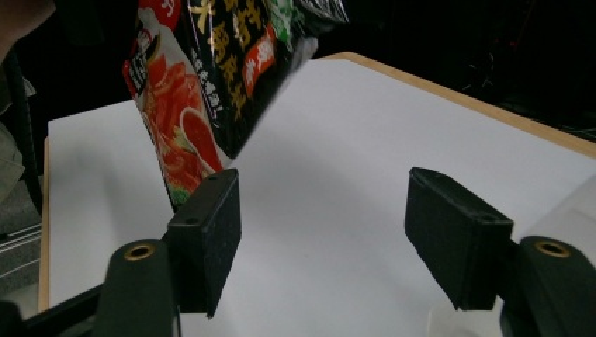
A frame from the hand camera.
Order the point at (307,235) and the point at (546,181) by distance to the camera: which is closest? Answer in a sentence. -> The point at (307,235) is closer.
Is it the case that the point at (212,207) is closer to the camera than the point at (468,108)? (yes/no) -> yes
Roughly how much farther back than the point at (333,219) is the point at (135,136)? Answer in a sentence. -> That's about 112 mm.
Let me know the depth of the point at (90,142). Answer in a sentence. -> Its depth is about 380 mm.
How far would I have to move to get from the point at (212,207) to the point at (307,235) in a straight line? Tell me briefly. -> Around 195 mm, point to point.
